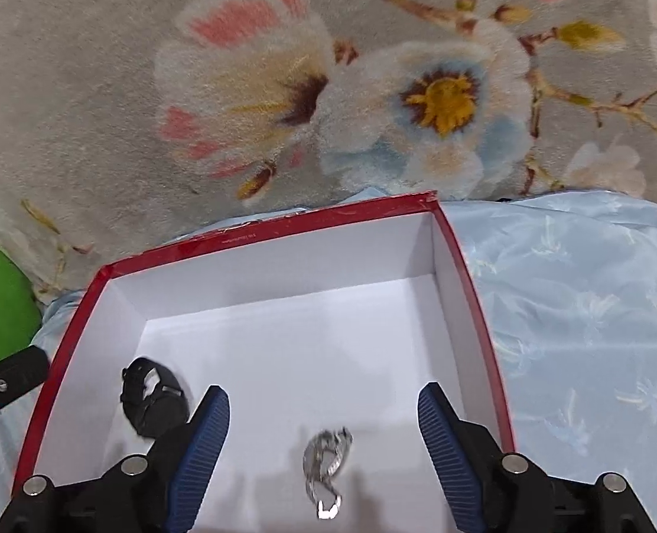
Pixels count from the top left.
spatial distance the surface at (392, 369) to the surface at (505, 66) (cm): 28
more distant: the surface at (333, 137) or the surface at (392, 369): surface at (333, 137)
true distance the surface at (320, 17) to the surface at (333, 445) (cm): 32
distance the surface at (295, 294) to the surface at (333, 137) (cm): 15
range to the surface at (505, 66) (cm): 26
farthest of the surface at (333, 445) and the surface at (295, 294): surface at (295, 294)
